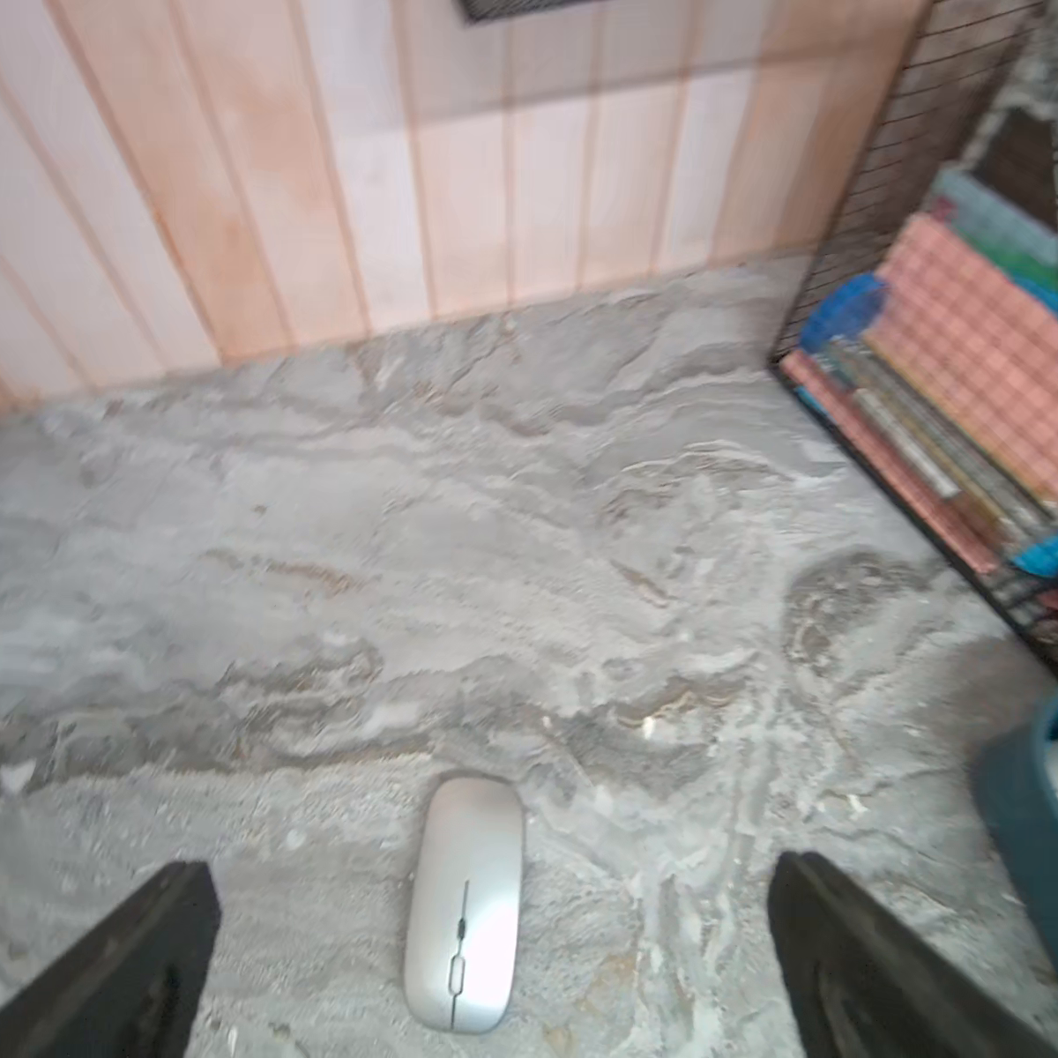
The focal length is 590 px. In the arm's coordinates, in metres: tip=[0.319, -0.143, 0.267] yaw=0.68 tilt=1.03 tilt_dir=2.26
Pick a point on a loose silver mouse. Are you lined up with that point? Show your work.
Loose silver mouse: pixel (466, 906)
Where the gripper would land, going straight down: (505, 919)
Offset right in the picture ≈ -0.018 m
Offset up in the picture ≈ 0.006 m
Picture right, in the arm's axes = (cos(yaw), sin(yaw)) = (cos(0.68), sin(0.68)) = (0.778, 0.629)
Picture up, in the arm's axes = (-sin(yaw), cos(yaw)) = (-0.629, 0.778)
Move = offset right * picture right + offset up * picture up = -0.018 * (0.778, 0.629) + 0.006 * (-0.629, 0.778) = (-0.018, -0.007) m
Target = tip + move = (0.319, -0.143) + (-0.018, -0.007) = (0.301, -0.150) m
Length of the move = sqrt((-0.018)^2 + (-0.007)^2) = 0.019 m
Lined up (within 0.02 m)? 0.019 < 0.02, so yes
